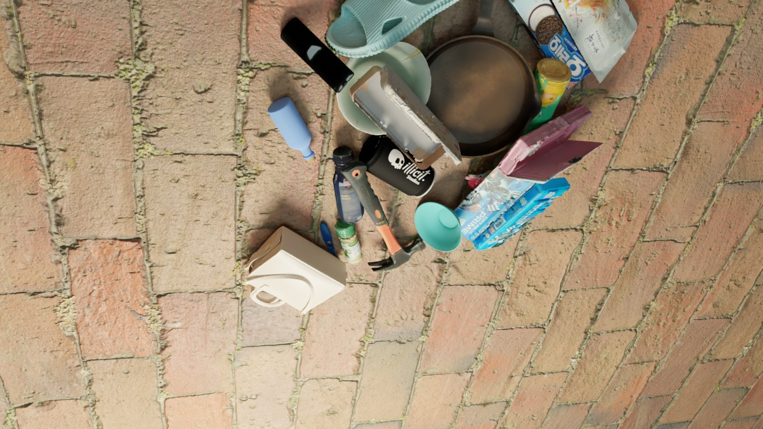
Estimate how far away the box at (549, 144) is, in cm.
107.0
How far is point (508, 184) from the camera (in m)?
1.148
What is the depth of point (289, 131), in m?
0.994
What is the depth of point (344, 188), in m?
1.073
